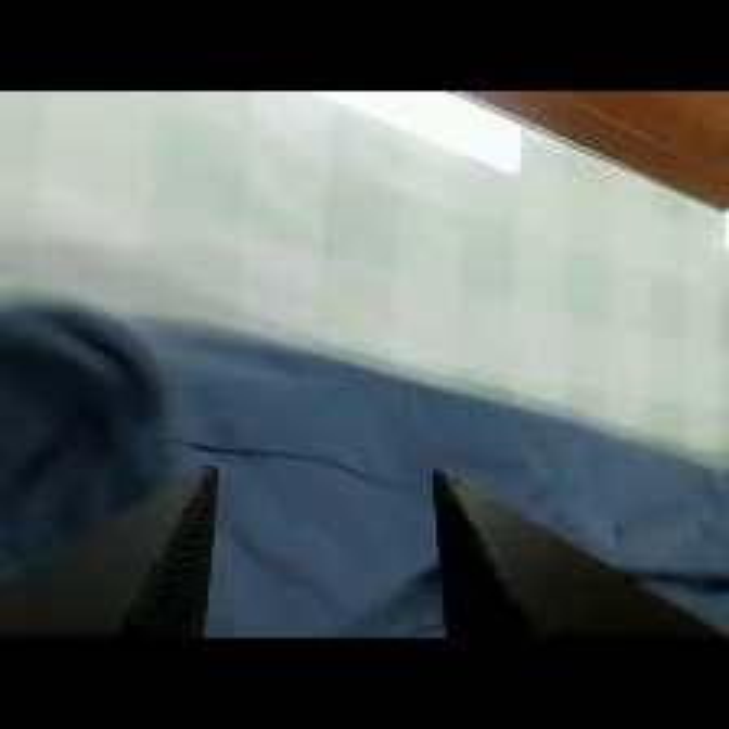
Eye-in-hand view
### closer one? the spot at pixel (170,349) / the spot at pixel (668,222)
the spot at pixel (170,349)

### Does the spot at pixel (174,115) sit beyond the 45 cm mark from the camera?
no

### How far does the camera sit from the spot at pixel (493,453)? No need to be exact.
38 cm

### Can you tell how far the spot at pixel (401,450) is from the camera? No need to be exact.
35 cm

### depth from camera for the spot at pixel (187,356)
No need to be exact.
29 cm

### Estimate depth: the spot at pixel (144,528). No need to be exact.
9 cm

